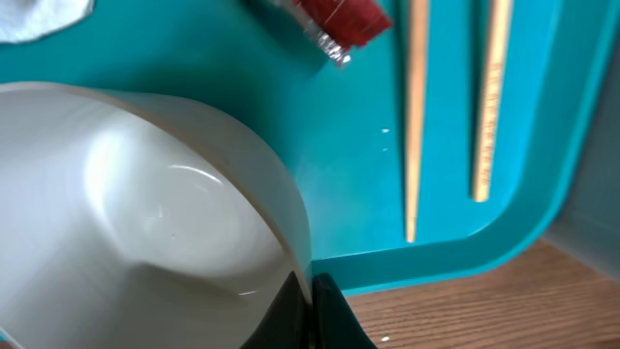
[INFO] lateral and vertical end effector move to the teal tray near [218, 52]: left by 1.4 in; up by 2.4 in
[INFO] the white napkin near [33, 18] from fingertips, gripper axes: left by 3.6 in; up by 2.9 in; forward by 1.8 in
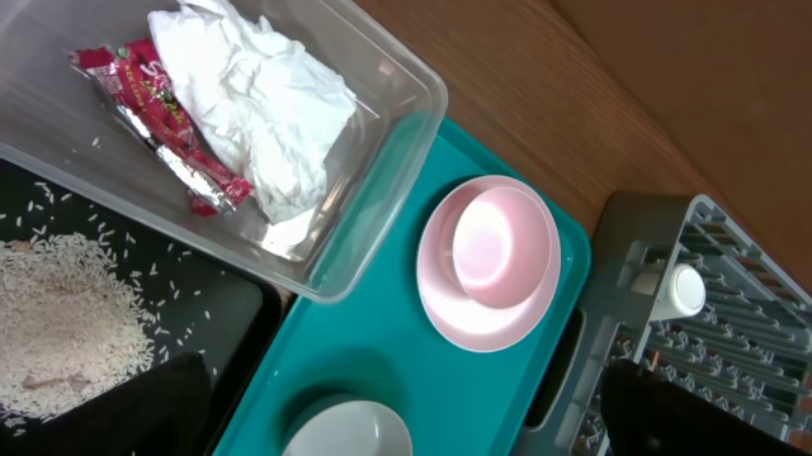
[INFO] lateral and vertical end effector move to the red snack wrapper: left by 7.4 in; up by 1.9 in
